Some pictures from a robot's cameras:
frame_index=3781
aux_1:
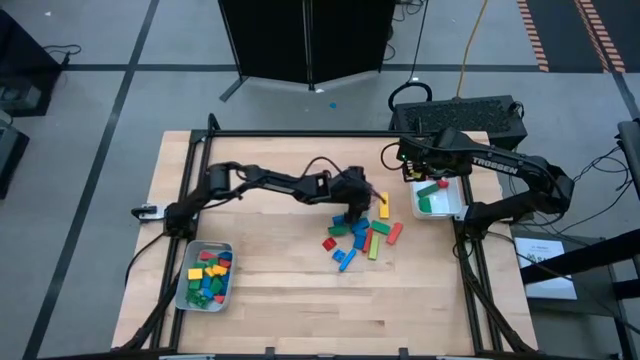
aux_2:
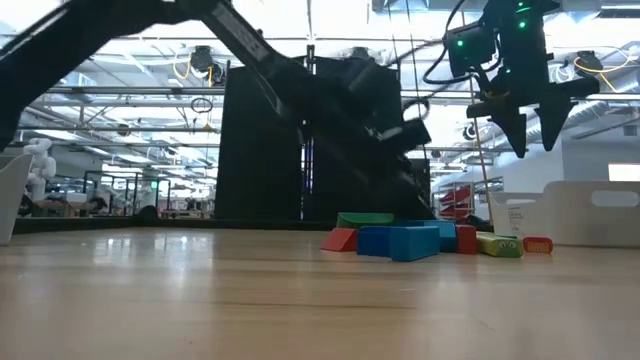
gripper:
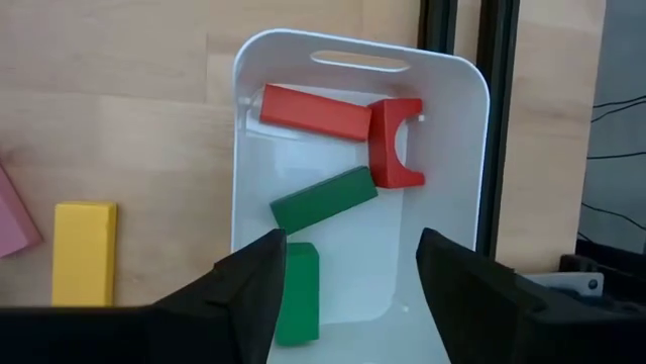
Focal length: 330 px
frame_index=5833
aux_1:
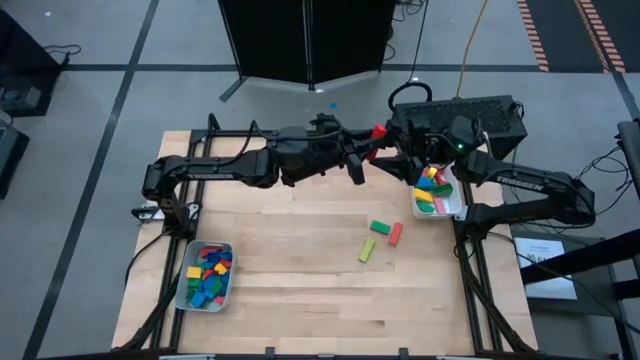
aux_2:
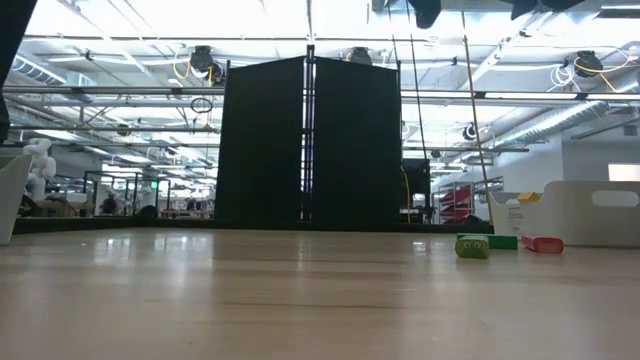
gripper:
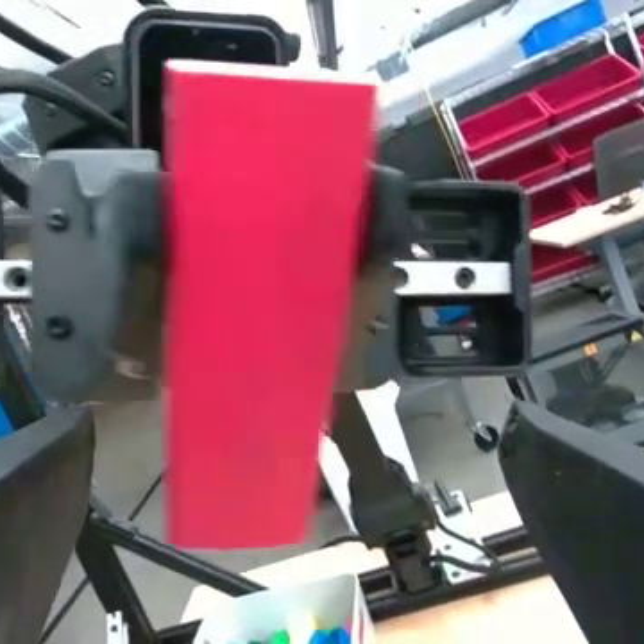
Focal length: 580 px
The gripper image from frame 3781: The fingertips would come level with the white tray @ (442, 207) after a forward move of 0.101 m.
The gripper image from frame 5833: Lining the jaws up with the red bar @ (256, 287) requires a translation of 0.009 m to the left and 0.031 m up.
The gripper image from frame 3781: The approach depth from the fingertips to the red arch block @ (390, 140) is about 0.122 m.
